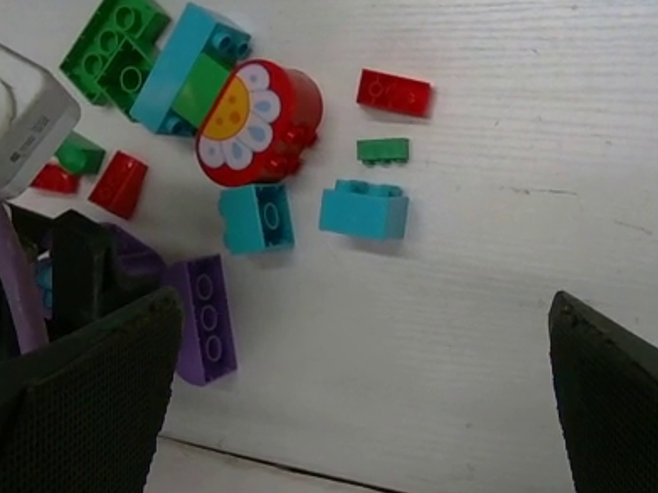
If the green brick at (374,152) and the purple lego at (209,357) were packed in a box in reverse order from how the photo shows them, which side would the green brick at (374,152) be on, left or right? left
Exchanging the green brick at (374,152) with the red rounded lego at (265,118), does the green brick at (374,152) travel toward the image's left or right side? left
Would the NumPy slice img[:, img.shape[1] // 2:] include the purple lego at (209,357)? no
